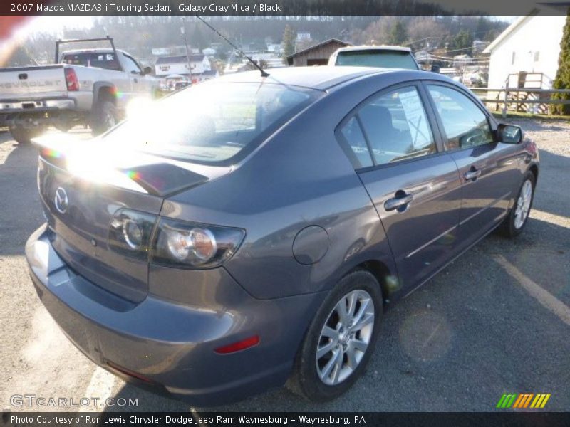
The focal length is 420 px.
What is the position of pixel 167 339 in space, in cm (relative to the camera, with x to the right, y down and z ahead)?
(-46, 50, 167)

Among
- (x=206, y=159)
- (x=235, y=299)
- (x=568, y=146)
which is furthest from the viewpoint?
(x=568, y=146)

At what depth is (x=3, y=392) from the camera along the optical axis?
2340 millimetres

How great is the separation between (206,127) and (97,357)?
1.33 meters

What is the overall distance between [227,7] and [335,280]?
5884 mm

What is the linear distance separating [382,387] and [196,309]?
50.7 inches

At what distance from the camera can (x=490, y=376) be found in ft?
8.10

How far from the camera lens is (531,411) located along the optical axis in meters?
2.23

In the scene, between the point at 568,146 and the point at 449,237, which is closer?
the point at 449,237

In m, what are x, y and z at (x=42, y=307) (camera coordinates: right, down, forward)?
(-1.82, 0.70, 3.17)

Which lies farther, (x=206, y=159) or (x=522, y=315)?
(x=522, y=315)

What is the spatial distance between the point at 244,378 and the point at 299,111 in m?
1.33

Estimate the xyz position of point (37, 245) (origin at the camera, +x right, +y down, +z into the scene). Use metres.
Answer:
(-1.43, 0.18, 2.43)

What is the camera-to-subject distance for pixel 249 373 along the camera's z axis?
183cm

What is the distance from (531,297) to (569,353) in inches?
27.4

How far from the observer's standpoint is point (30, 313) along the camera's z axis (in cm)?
310

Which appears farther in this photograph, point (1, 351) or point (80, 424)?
point (1, 351)

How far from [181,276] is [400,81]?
192cm

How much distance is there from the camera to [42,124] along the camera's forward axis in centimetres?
881

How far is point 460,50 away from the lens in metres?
62.3

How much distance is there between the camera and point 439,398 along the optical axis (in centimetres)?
231

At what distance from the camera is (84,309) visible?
190cm

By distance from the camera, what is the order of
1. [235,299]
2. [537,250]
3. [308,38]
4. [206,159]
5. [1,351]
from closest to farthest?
[235,299] < [206,159] < [1,351] < [537,250] < [308,38]
